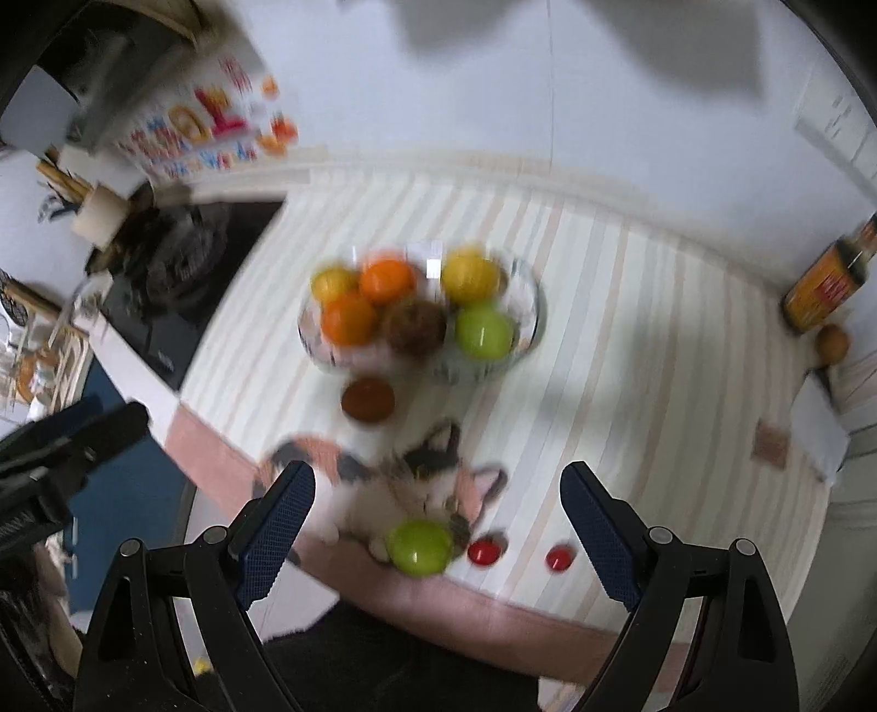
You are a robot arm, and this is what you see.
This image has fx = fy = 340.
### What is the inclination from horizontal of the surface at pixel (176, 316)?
3°.

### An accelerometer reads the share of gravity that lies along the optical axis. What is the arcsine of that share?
67°.

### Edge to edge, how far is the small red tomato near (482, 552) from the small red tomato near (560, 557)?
4 centimetres.

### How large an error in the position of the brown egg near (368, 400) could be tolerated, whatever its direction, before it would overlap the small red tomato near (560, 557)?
20 centimetres.

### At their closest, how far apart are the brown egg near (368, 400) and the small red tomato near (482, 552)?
14 centimetres.

